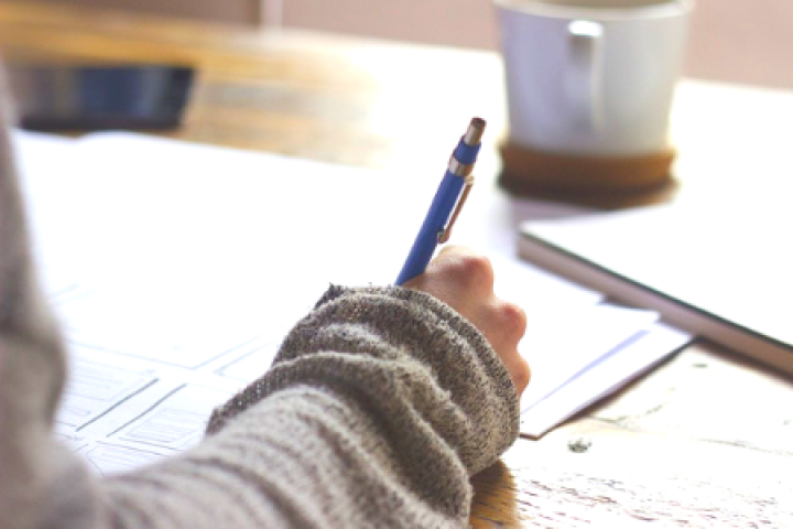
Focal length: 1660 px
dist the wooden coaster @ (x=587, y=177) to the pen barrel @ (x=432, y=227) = 30 centimetres
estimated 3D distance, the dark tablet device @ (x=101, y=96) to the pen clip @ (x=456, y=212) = 49 centimetres
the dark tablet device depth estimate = 110 centimetres
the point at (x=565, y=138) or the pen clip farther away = the point at (x=565, y=138)
